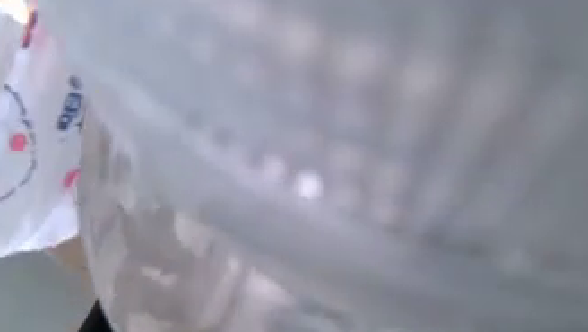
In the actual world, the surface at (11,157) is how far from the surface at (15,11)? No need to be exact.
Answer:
0.11m
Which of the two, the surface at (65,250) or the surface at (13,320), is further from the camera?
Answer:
The surface at (13,320)
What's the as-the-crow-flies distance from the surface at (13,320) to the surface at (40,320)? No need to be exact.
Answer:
0.09m
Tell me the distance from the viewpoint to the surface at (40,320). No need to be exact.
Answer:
1.44m
